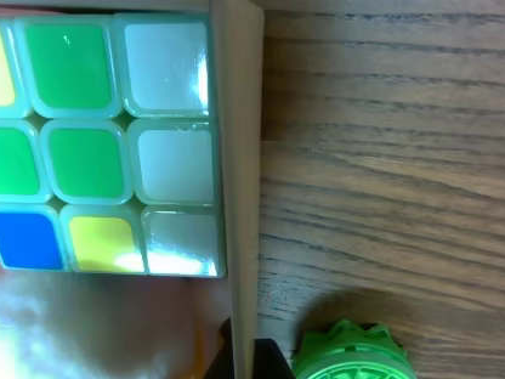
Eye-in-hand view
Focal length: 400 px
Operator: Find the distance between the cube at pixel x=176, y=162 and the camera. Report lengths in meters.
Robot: Depth: 0.082 m.
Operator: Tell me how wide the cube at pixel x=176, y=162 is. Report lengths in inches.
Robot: It measures about 0.7 in.
